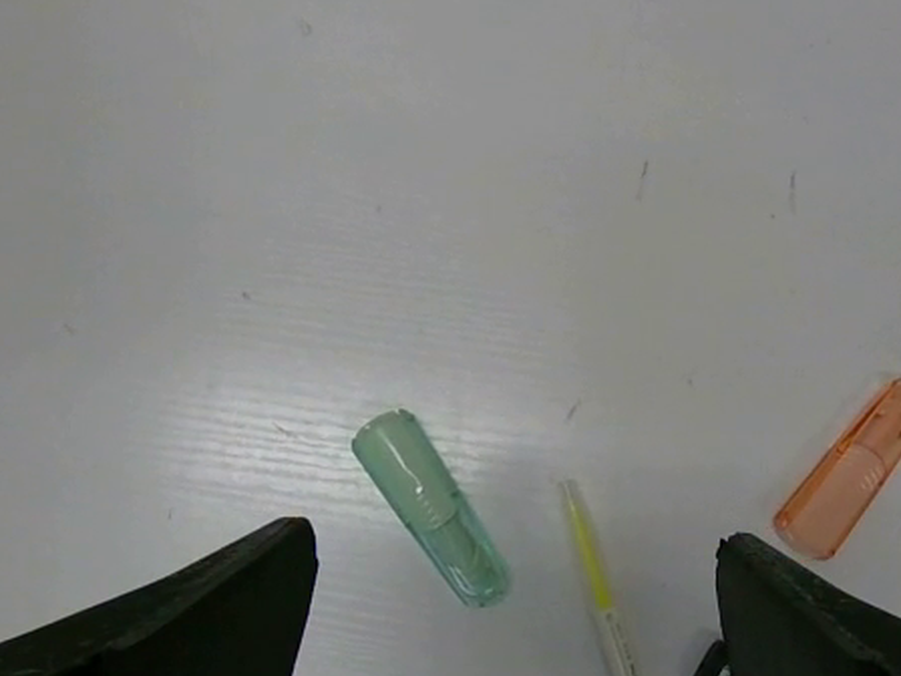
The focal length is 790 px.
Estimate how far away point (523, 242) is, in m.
0.327
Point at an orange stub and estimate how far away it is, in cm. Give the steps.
Pixel: (827, 505)
Edge pixels: (833, 449), (881, 485)
Size in pixels = sqrt((881 - 833)^2 + (485 - 449)^2) = 60 px
Physical size: about 2.4 cm
Depth = focal length * physical size / size in pixels = 790 * 2.4 / 60 = 31.6 cm
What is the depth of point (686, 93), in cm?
33.5
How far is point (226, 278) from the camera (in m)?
0.319
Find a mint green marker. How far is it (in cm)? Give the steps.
Pixel: (393, 447)
Edge pixels: (375, 421), (495, 601)
Size in pixels = sqrt((495 - 375)^2 + (601 - 421)^2) = 216 px
Physical size: about 8.5 cm
Depth = focal length * physical size / size in pixels = 790 * 8.5 / 216 = 31.1 cm
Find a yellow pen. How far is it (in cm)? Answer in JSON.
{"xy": [616, 648], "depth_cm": 31.8}
